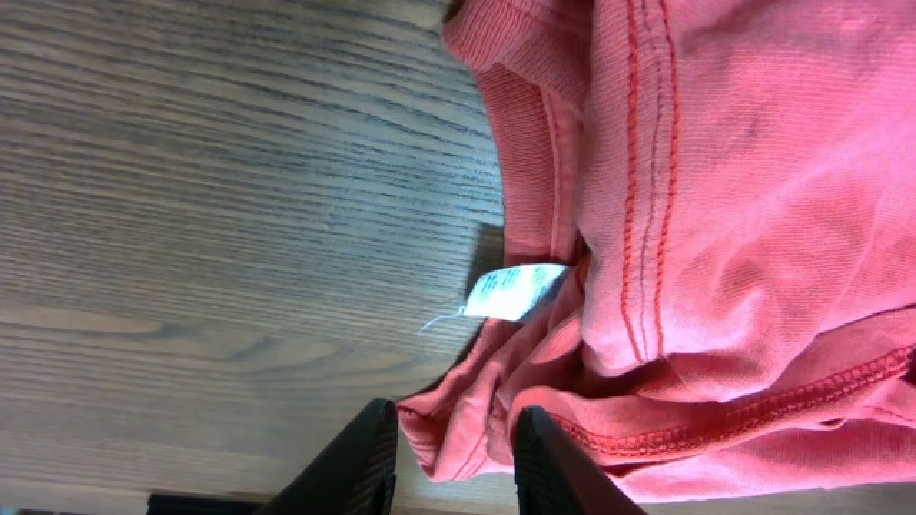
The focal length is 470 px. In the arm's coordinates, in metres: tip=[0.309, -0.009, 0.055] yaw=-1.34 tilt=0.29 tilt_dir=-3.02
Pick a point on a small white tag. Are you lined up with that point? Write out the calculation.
Small white tag: pixel (513, 288)
Spot straight below the gripper: (464, 226)
Gap right in the image ≈ 0.017 m
Gap up in the image ≈ -0.021 m
Image right, in the arm's axes = (cos(yaw), sin(yaw)) = (cos(-1.34), sin(-1.34)) = (0.229, -0.973)
Image up, in the arm's axes = (-sin(yaw), cos(yaw)) = (0.973, 0.229)
Move = gap right * image right + gap up * image up = 0.017 * (0.229, -0.973) + (-0.021) * (0.973, 0.229) = (-0.017, -0.021) m
Goal = tip + move = (0.309, -0.009) + (-0.017, -0.021) = (0.292, -0.030) m
Distance to move = sqrt((-0.017)^2 + (-0.021)^2) = 0.027 m
Lined up (within 0.02 m)? 0.027 >= 0.02, so no
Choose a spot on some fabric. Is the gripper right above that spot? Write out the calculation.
Fabric: pixel (704, 119)
Spot straight below the gripper: (464, 226)
Gap right in the image ≈ 0.047 m
Gap up in the image ≈ 0.050 m
Image right, in the arm's axes = (cos(yaw), sin(yaw)) = (cos(-1.34), sin(-1.34)) = (0.229, -0.973)
Image up, in the arm's axes = (-sin(yaw), cos(yaw)) = (0.973, 0.229)
Move = gap right * image right + gap up * image up = 0.047 * (0.229, -0.973) + 0.050 * (0.973, 0.229) = (0.059, -0.034) m
Goal = tip + move = (0.309, -0.009) + (0.059, -0.034) = (0.368, -0.043) m
Distance to move = sqrt(0.059^2 + (-0.034)^2) = 0.068 m
Lined up (within 0.02 m)? 0.068 >= 0.02, so no
